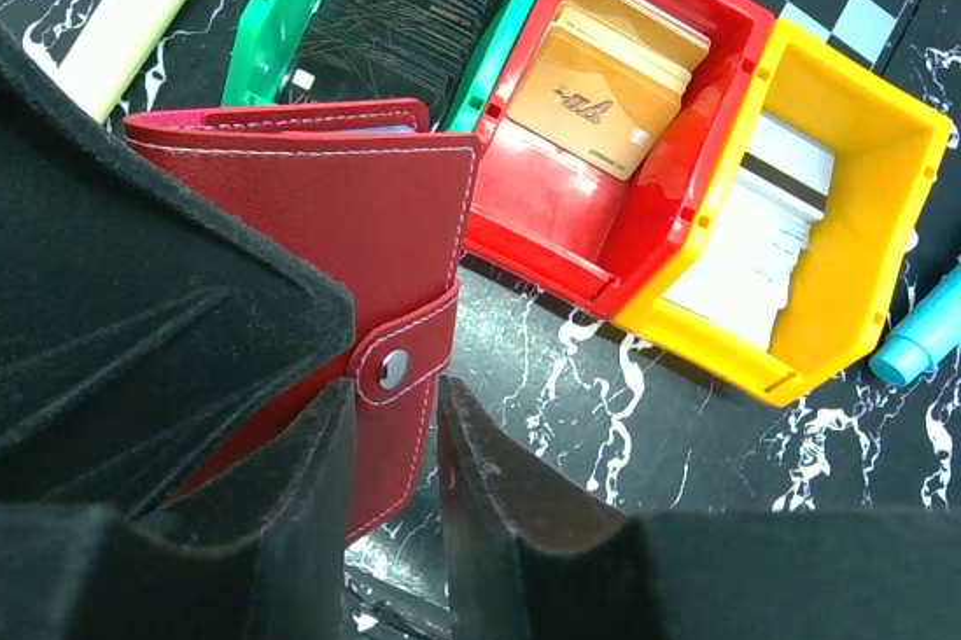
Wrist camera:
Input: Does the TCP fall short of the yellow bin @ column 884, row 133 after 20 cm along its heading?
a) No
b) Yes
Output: b
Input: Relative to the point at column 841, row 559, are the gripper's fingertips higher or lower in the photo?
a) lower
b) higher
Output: b
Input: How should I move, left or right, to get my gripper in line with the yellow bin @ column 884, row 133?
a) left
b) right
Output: b
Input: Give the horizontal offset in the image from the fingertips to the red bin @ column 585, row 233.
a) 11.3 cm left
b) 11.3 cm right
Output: b
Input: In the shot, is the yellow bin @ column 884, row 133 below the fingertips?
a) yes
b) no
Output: b
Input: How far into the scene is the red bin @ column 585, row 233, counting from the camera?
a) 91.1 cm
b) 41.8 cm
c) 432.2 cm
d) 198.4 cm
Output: b
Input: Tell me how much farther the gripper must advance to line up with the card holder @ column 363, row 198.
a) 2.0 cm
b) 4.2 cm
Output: a
